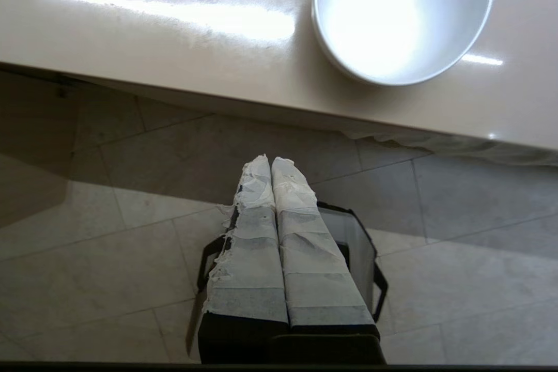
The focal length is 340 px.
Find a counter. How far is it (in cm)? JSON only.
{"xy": [118, 35], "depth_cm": 29.0}
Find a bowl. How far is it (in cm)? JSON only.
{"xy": [397, 35], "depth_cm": 26.4}
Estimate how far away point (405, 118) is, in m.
0.299
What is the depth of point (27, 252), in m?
1.301
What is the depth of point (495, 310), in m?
1.275
